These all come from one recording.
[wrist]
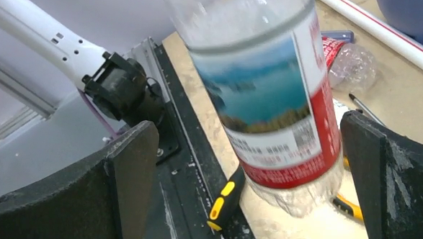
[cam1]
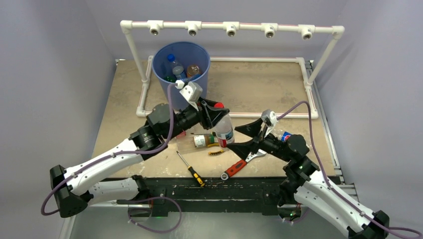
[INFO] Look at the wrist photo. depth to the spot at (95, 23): 70 centimetres
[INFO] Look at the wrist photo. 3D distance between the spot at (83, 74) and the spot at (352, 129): 45 centimetres
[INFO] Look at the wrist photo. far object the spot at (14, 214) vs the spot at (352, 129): The spot at (352, 129)
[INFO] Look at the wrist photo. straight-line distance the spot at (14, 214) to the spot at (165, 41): 73 centimetres
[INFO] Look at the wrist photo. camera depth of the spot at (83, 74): 48 centimetres
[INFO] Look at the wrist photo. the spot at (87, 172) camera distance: 9 centimetres
